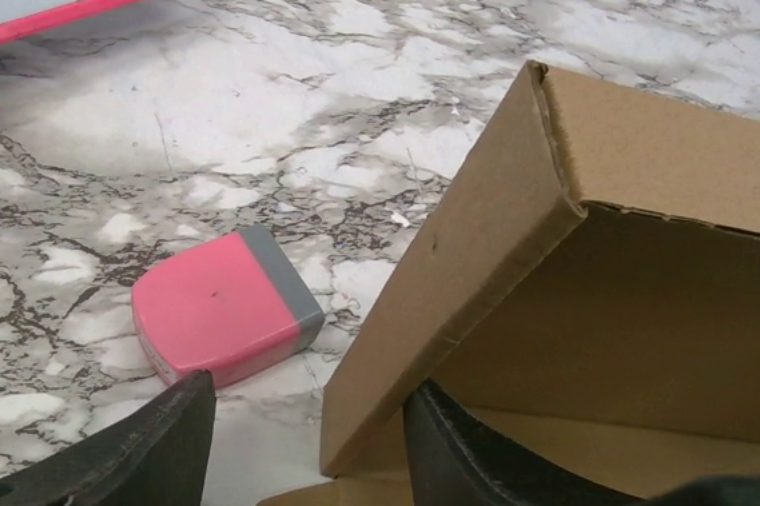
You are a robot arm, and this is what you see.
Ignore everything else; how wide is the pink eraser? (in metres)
0.053
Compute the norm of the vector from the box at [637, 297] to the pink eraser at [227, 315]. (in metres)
0.112
